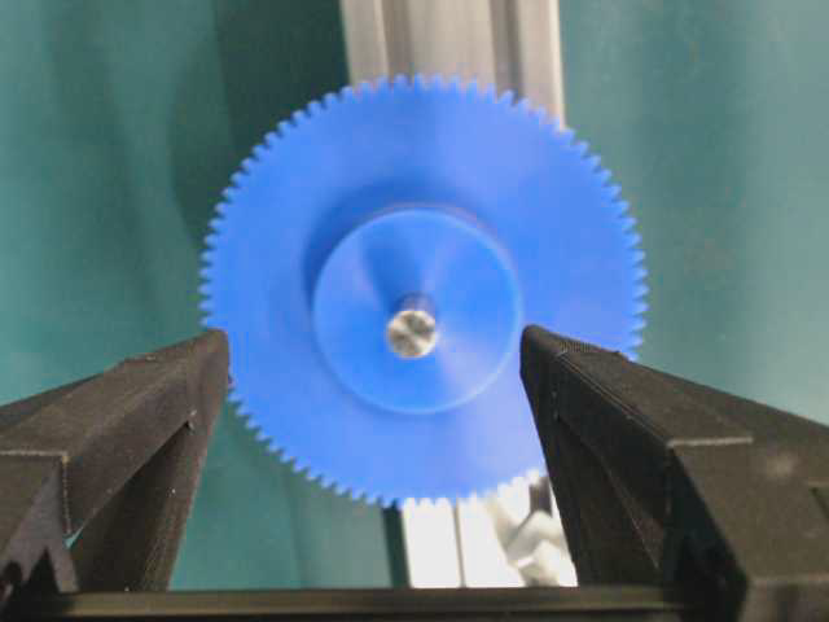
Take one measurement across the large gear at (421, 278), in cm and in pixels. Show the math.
Actual size ≈ 12.2 cm
Opposite edges: (281, 457), (547, 120)
Apparent size = √((547 − 281)² + (457 − 120)²) = 429 px
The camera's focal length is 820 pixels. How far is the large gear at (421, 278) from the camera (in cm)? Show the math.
Distance = focal length × actual size ÷ apparent size = 820 × 12.2 ÷ 429 = 23.3 cm
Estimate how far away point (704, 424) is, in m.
0.103
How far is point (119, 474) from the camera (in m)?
0.114
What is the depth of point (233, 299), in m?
0.232
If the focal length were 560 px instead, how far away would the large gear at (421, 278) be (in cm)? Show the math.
Distance = focal length × actual size ÷ apparent size = 560 × 12.2 ÷ 429 = 15.9 cm
